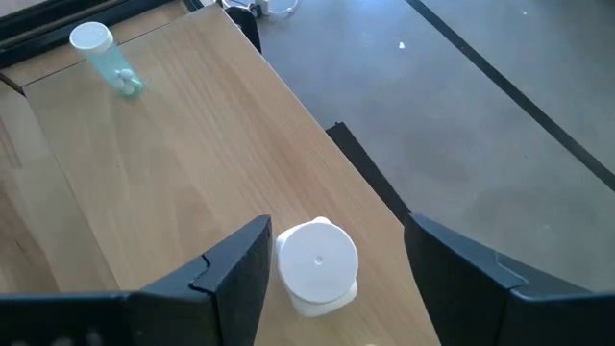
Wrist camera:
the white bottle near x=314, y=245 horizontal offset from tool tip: Left: 1.0 cm.
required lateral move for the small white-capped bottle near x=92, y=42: Left.
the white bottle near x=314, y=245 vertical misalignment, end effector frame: Down: 3.1 cm.
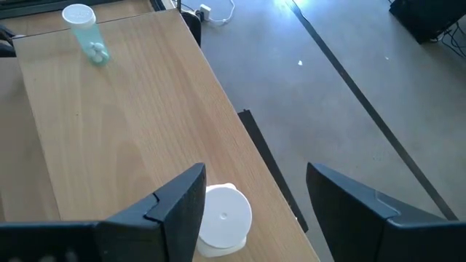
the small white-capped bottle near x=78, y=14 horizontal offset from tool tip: Left: 16.0 cm.
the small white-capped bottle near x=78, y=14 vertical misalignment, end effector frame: Up: 8.2 cm.
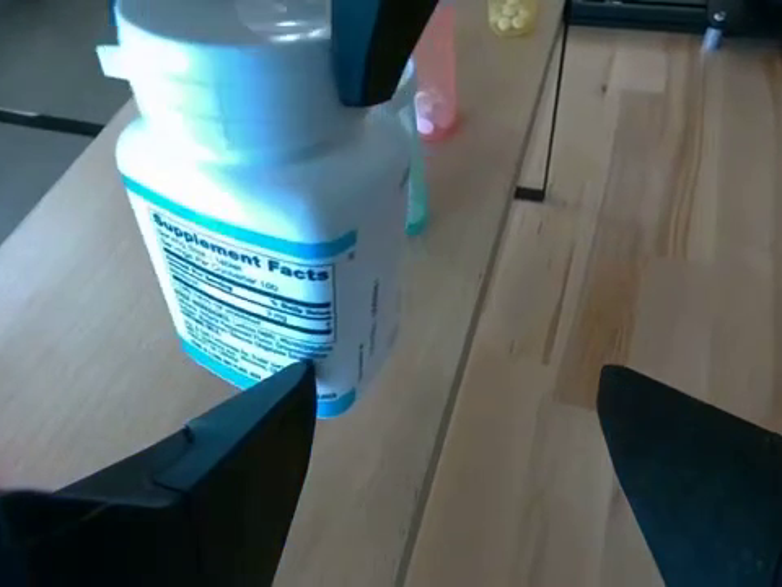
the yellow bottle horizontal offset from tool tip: Right: 3.1 cm.
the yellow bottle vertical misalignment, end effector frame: Up: 9.1 cm.
